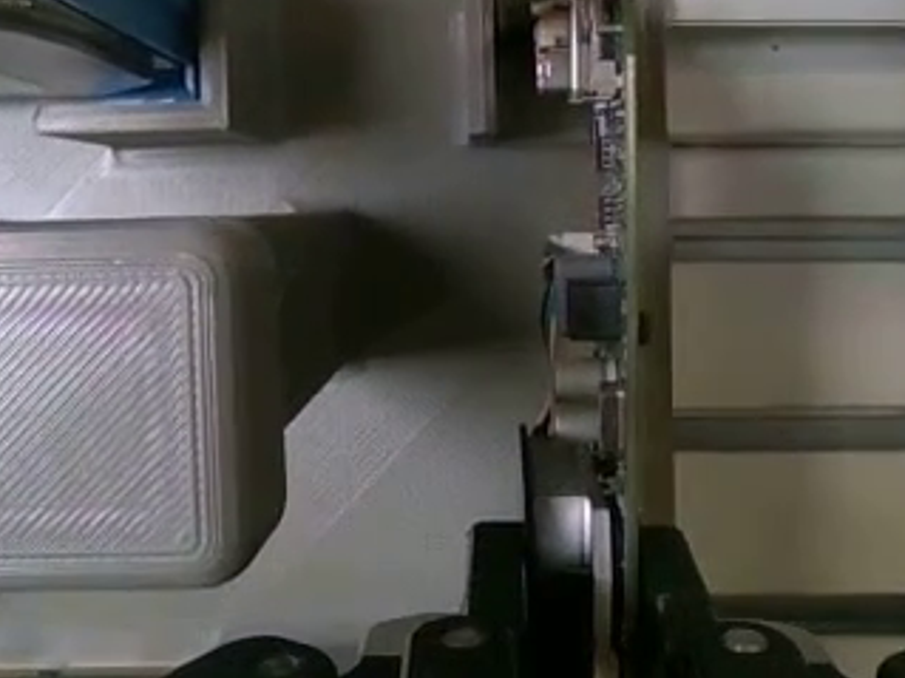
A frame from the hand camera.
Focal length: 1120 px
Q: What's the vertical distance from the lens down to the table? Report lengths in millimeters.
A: The camera is 231 mm above the table.
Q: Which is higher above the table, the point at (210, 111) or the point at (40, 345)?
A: The one that's higher is the point at (40, 345).
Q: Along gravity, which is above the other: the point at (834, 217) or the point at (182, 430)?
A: The one that's higher is the point at (182, 430).
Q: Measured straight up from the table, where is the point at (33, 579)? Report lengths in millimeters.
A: Relative to the table, the height of the point at (33, 579) is 150 mm.
